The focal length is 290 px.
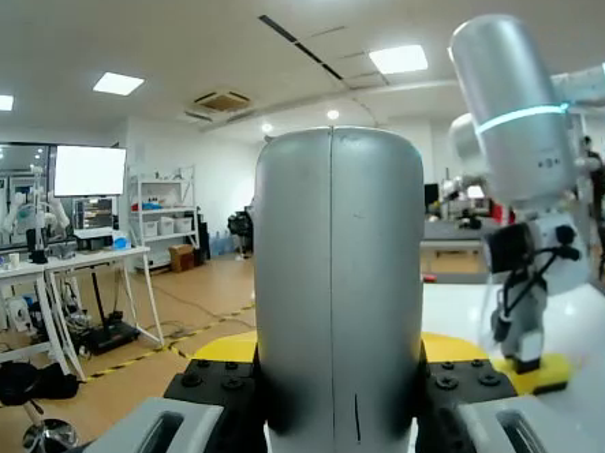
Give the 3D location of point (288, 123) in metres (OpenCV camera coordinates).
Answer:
(-0.289, -1.904, 5.144)

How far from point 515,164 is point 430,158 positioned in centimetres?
490.1

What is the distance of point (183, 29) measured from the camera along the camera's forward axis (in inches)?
80.90

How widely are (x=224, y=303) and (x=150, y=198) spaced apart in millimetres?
2670

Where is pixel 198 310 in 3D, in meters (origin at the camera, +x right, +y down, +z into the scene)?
(-1.042, 0.827, 2.658)

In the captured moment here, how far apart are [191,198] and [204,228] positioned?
594 millimetres

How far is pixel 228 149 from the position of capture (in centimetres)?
566.3

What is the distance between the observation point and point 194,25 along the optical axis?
79.72 inches

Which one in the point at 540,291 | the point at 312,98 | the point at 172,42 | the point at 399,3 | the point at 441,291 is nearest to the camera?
the point at 540,291

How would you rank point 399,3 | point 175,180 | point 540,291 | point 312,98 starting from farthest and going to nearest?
point 175,180 → point 312,98 → point 399,3 → point 540,291

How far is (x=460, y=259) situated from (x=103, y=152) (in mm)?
4311

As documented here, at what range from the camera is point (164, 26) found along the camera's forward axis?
6.369ft

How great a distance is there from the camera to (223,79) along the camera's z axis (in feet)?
10.828

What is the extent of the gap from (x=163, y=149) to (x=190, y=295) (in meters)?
2.828

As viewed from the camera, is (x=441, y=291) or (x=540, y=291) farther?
(x=441, y=291)

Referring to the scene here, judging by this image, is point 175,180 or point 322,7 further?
point 175,180

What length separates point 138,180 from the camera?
3.865 metres

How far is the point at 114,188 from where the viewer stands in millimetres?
1870

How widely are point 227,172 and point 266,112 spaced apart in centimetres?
166.2

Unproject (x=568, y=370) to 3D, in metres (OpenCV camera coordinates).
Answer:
(0.281, 0.169, 0.185)

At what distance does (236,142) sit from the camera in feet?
19.073

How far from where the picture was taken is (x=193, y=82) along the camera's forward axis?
3237 mm

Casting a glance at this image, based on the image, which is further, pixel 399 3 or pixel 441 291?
pixel 399 3
